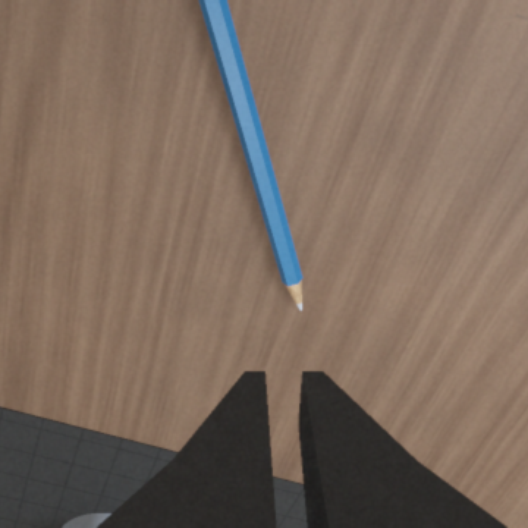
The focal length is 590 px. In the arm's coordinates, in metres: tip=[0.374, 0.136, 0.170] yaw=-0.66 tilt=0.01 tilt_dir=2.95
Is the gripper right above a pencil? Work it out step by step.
Pencil: pixel (253, 141)
Going straight down, the gripper lands at: (269, 200)
Gap right in the image ≈ -0.006 m
Gap up in the image ≈ 0.019 m
Image right, in the arm's axes = (cos(yaw), sin(yaw)) = (cos(-0.66), sin(-0.66)) = (0.790, -0.613)
Image up, in the arm's axes = (-sin(yaw), cos(yaw)) = (0.613, 0.790)
Move = gap right × image right + gap up × image up = -0.006 × (0.790, -0.613) + 0.019 × (0.613, 0.790) = (0.007, 0.019) m
New position = tip + move = (0.374, 0.136) + (0.007, 0.019) = (0.381, 0.155) m
Distance to move = √(0.007² + 0.019²) = 0.02025 m
Lined up (within 0.02 m)? 0.02025 ≥ 0.02, so no
